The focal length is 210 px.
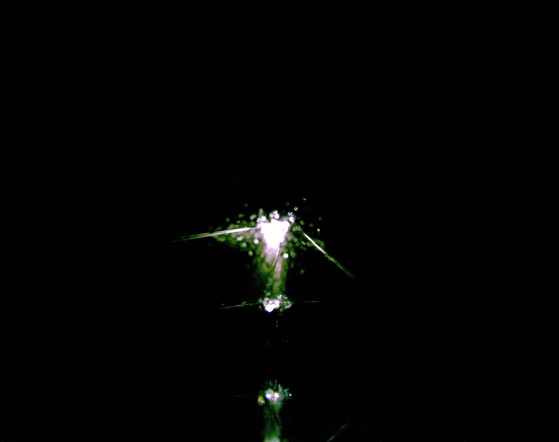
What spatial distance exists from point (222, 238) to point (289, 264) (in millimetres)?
13079

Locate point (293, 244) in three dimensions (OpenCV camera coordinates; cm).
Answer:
(68, 159, 1381)

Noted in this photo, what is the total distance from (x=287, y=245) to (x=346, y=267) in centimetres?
709

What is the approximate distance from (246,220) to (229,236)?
1053cm

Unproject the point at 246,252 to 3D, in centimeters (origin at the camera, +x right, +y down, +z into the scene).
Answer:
(-175, 154, 992)

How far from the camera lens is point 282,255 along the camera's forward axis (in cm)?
902

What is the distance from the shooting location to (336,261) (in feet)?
24.4

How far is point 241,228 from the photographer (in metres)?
30.9

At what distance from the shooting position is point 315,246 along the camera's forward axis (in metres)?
12.5

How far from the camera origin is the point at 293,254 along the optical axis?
938 centimetres

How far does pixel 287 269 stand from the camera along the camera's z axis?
263 inches

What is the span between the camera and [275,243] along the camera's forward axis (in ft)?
46.2

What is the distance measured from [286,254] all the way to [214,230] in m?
55.8

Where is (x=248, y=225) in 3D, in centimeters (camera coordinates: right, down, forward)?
(-515, 88, 3104)

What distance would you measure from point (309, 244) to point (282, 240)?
4.12 meters

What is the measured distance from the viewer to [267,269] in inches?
264

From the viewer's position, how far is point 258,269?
21.7 feet
